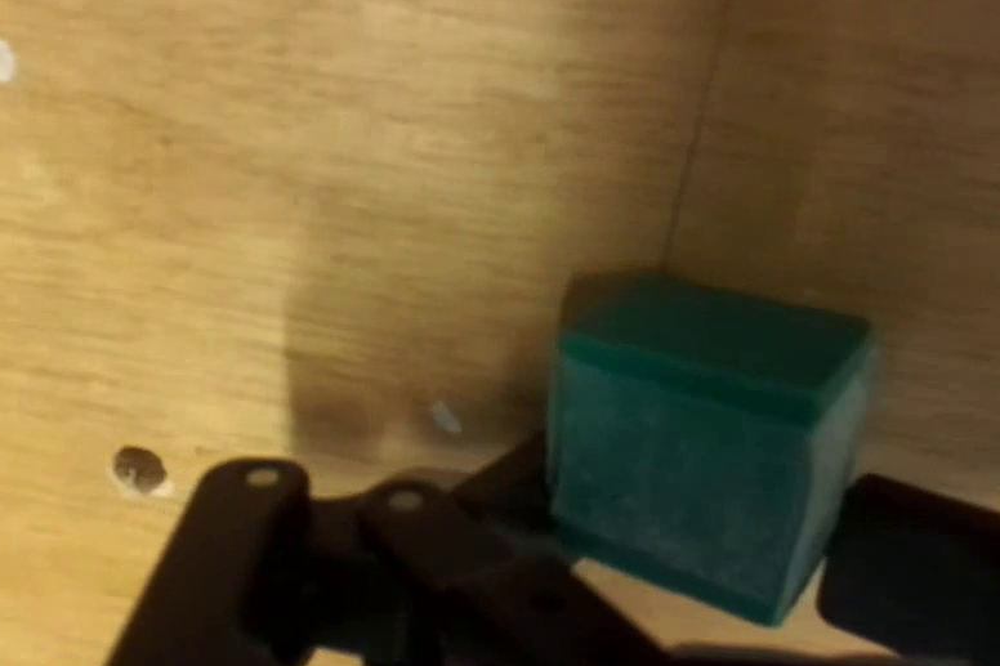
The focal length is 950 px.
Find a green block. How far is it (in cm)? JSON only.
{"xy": [673, 465], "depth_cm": 12.7}
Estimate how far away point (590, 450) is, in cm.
13.3
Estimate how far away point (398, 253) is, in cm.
14.1
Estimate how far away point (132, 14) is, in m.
0.13
